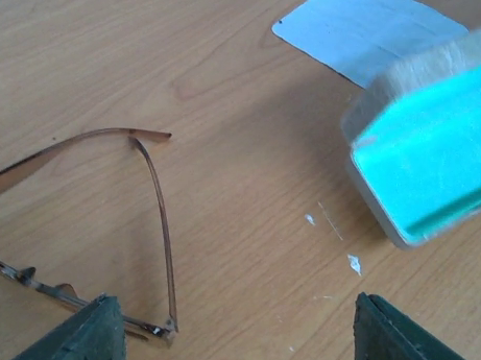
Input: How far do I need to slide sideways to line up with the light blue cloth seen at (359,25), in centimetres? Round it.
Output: 11 centimetres to the right
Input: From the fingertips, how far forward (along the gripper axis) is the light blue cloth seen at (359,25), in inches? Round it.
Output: around 13 inches
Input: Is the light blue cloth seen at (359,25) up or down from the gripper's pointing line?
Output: up
